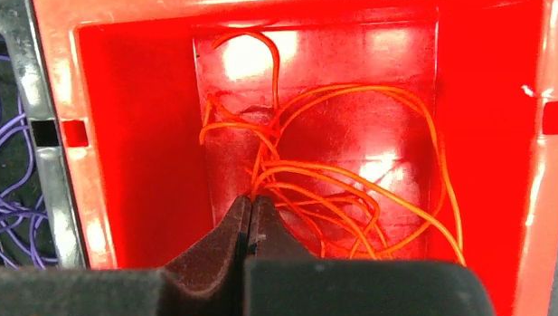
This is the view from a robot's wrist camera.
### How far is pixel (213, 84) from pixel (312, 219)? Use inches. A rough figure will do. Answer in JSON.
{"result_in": 3}

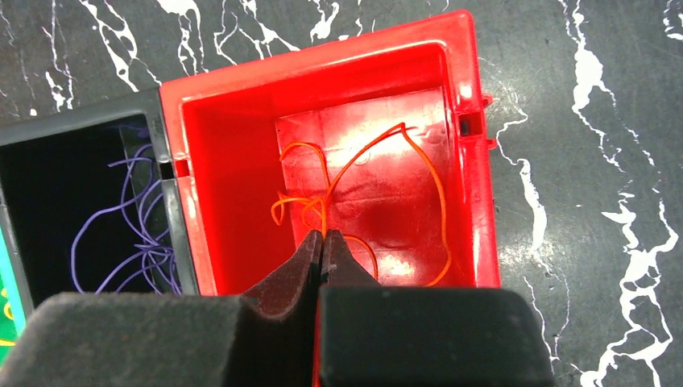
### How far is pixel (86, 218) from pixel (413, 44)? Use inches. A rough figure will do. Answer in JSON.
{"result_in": 9}

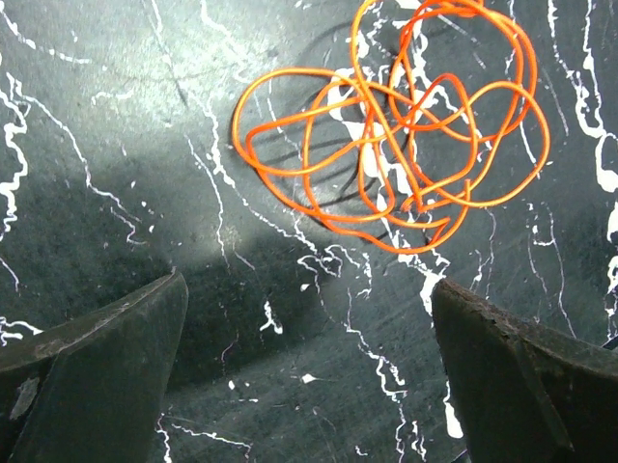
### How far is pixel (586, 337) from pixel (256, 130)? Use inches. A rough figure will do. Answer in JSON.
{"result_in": 10}

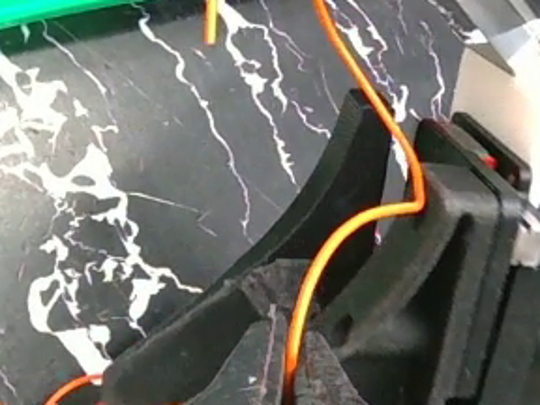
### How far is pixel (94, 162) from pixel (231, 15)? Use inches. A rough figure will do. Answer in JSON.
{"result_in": 4}

